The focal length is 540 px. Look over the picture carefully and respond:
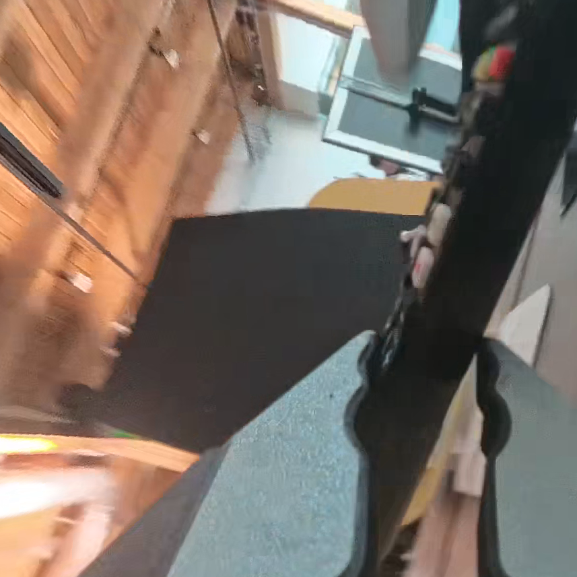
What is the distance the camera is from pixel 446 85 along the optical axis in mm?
1096

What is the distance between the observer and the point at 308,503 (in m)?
0.081

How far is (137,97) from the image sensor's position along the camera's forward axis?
5768 millimetres

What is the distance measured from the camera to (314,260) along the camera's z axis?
0.602m

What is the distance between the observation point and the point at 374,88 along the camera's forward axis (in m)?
1.107

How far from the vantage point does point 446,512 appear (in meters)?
0.618

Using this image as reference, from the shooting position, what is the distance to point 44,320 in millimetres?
5252

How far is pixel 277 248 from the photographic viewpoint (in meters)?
0.642
